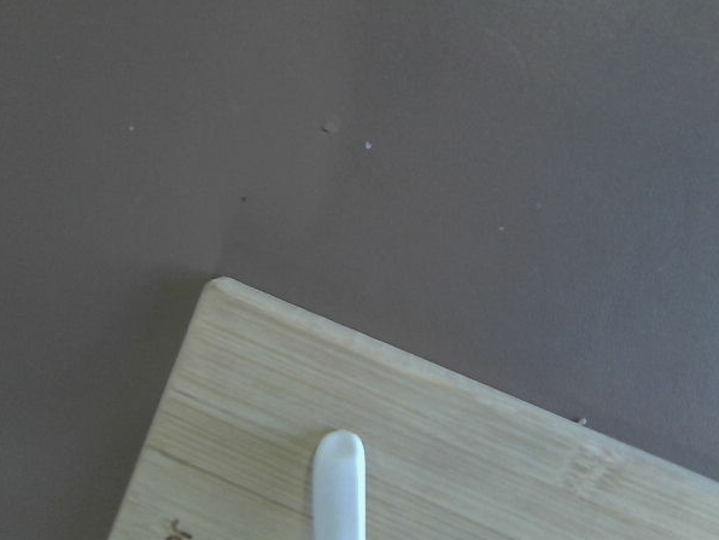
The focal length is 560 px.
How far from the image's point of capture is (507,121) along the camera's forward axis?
0.196 m

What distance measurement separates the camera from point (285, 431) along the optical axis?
192 millimetres

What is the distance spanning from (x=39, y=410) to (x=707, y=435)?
0.822ft

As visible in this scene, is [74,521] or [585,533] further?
[74,521]

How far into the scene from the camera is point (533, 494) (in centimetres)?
18.8

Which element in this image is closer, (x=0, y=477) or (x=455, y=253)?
(x=455, y=253)

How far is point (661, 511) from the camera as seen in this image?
0.185 m

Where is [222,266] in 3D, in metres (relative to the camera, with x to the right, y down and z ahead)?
(-0.051, -0.001, 0.207)

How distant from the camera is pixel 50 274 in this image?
0.213m

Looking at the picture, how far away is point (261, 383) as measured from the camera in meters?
0.192

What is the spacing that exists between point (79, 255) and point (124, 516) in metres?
0.098

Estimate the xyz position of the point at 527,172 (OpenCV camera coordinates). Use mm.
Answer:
(59, -34, 196)

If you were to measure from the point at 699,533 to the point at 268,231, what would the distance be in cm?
17.9

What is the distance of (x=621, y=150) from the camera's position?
19.3 centimetres

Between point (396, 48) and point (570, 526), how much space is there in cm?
17.4

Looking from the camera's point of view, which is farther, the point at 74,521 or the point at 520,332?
the point at 74,521

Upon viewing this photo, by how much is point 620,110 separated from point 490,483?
135mm

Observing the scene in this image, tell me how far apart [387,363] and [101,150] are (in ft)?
0.432

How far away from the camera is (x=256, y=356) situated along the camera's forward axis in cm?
19.1

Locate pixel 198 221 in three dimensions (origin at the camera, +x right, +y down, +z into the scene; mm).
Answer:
(-60, -18, 207)

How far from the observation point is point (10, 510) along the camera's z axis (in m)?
0.223
